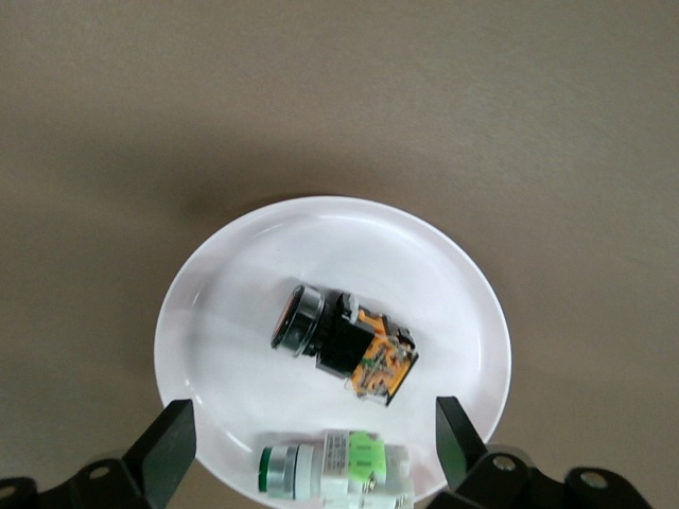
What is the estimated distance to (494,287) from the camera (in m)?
0.217

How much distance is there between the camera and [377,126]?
19.8 cm

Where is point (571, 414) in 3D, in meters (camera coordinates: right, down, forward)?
(0.132, 0.091, 0.234)

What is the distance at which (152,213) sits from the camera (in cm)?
21.2

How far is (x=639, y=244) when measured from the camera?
20.8 cm

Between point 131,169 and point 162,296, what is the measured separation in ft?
0.226

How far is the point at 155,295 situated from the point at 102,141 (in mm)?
83

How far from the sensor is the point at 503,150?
0.199 meters

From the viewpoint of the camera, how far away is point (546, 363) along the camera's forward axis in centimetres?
22.6

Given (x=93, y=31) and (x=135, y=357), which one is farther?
(x=135, y=357)

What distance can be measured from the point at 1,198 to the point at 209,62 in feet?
0.435

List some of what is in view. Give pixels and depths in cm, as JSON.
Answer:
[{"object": "small white plate", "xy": [340, 227], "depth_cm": 20.6}, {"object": "orange switch", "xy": [340, 344], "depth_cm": 19.3}]

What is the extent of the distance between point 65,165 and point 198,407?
0.147 metres

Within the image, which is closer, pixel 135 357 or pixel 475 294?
pixel 475 294

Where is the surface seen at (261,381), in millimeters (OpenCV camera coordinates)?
(-46, 71, 233)

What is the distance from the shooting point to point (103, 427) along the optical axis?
246 millimetres

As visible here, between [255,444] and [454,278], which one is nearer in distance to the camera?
[454,278]

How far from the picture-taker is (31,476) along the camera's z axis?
25.6 centimetres
